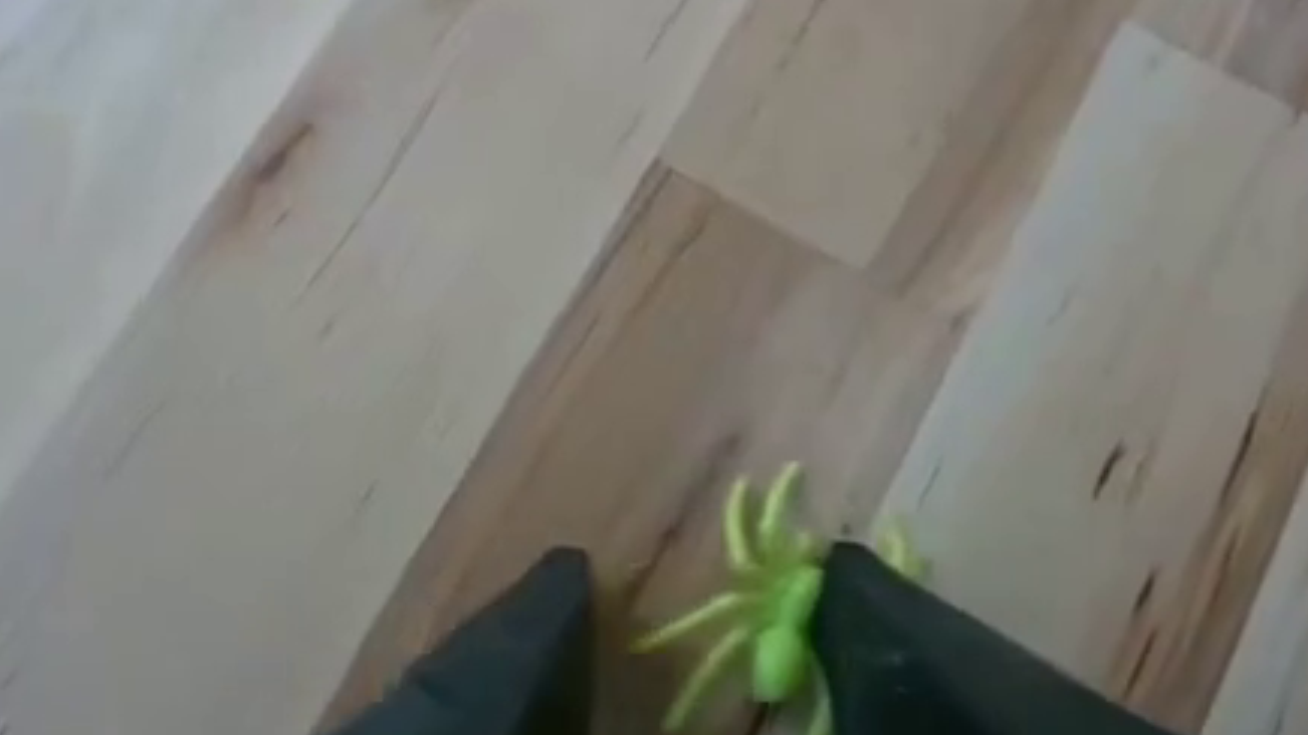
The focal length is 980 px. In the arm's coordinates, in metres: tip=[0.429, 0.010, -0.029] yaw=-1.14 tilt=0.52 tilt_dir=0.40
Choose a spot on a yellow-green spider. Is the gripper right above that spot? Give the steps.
Yellow-green spider: pixel (760, 622)
Where the gripper would land: (720, 602)
Offset right in the picture ≈ 0.001 m
Offset up in the picture ≈ -0.002 m
Picture right, in the arm's axes = (cos(yaw), sin(yaw)) = (cos(-1.14), sin(-1.14)) = (0.418, -0.909)
Picture up, in the arm's axes = (-sin(yaw), cos(yaw)) = (0.909, 0.418)
Move = offset right × picture right + offset up × picture up = 0.001 × (0.418, -0.909) + (-0.002) × (0.909, 0.418) = (-0.001, -0.002) m
Target = tip + move = (0.429, 0.010) + (-0.001, -0.002) = (0.428, 0.008) m
Length of the move = √((-0.001)² + (-0.002)²) = 0.002 m
Lined up (within 0.02 m)? 0.002 < 0.02, so yes
